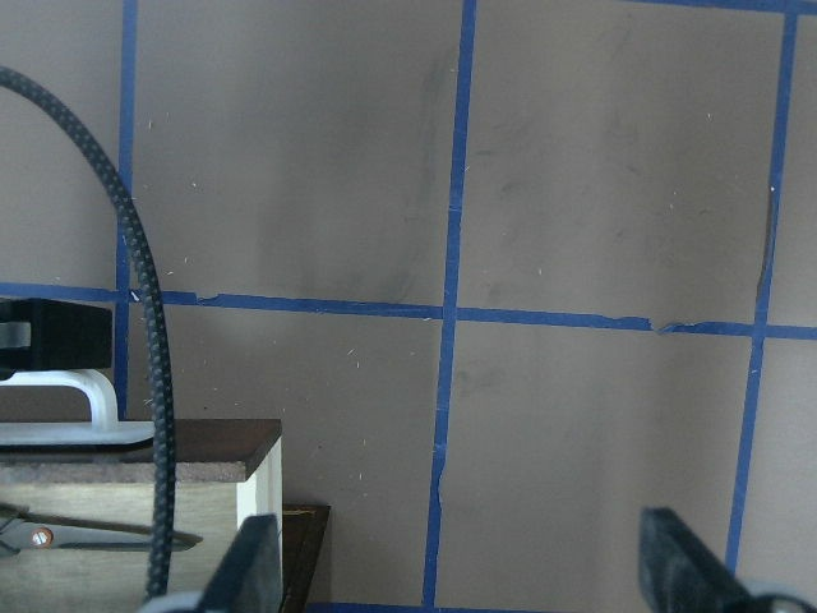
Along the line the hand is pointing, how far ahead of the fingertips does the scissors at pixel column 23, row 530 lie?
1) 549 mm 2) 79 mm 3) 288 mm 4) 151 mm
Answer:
4) 151 mm
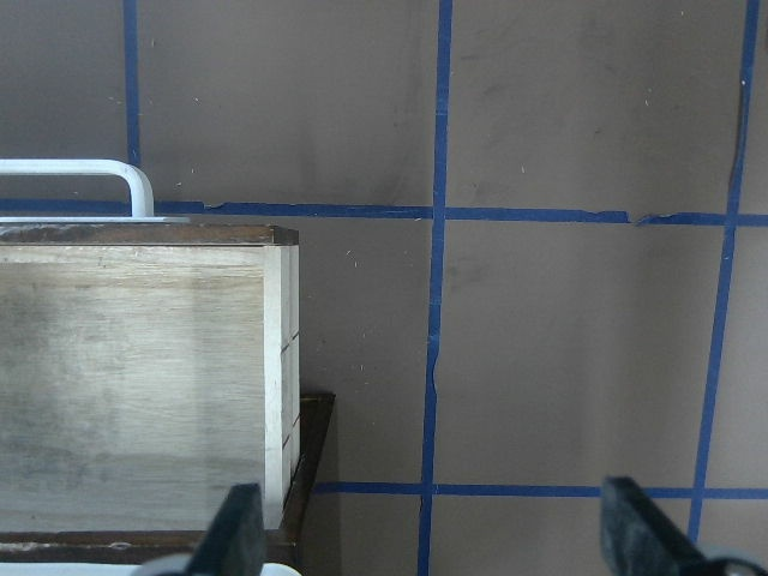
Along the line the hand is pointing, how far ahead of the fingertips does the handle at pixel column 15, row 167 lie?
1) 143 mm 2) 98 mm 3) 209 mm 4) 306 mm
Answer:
1) 143 mm
